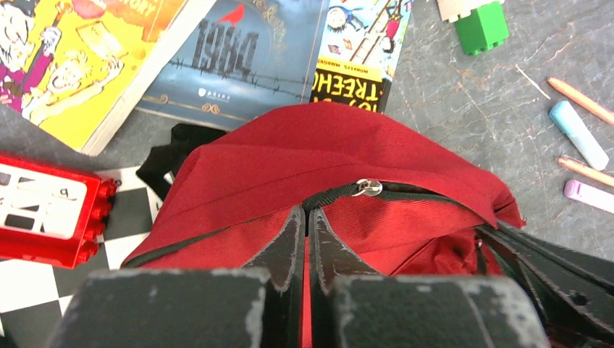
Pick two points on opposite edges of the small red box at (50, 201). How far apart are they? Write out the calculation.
Physical span ≈ 6.8 cm
Endpoints: (37, 261), (59, 167)
Span in the image = √((59 - 37)² + (261 - 167)²) = 97 px
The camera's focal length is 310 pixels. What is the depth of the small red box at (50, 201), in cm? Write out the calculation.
Depth = focal length · physical span / span in the image = 310 · 6.8 / 97 = 21.7 cm
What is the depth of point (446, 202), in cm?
21.5
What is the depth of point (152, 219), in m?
0.257
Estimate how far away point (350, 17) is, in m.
0.282
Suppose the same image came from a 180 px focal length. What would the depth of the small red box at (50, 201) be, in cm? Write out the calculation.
Depth = focal length · physical span / span in the image = 180 · 6.8 / 97 = 12.6 cm
